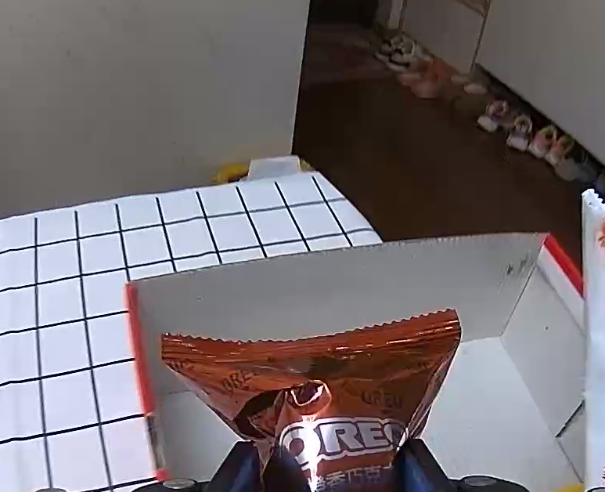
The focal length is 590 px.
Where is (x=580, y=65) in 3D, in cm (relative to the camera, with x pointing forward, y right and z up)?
(189.8, 99.6, 68.4)

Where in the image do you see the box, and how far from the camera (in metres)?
(335, 279), 0.351 metres

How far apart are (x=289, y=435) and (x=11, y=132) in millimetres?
1164

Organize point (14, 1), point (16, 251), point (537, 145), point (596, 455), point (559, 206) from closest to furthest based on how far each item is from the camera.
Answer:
point (596, 455) < point (16, 251) < point (14, 1) < point (559, 206) < point (537, 145)

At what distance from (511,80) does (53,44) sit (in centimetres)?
186.6

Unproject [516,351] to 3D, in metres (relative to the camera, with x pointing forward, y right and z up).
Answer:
(0.421, 0.164, -0.078)

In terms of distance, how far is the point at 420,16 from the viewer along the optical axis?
2.76 m

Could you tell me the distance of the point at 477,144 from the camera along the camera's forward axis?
7.397 feet

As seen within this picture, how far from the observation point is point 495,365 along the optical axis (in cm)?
42.2

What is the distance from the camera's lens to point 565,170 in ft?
6.90

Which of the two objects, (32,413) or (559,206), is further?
(559,206)

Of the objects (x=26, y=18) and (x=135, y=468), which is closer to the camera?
(x=135, y=468)

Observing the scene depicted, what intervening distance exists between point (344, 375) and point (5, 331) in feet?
1.17

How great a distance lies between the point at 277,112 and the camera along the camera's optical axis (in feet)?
4.40

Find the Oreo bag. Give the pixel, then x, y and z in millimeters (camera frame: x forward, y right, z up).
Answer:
(311,420), at (129, 2, -40)

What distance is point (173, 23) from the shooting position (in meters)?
1.10

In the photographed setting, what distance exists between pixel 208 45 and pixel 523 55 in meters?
1.51

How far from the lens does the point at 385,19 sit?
2937mm

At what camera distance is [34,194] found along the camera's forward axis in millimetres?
1201
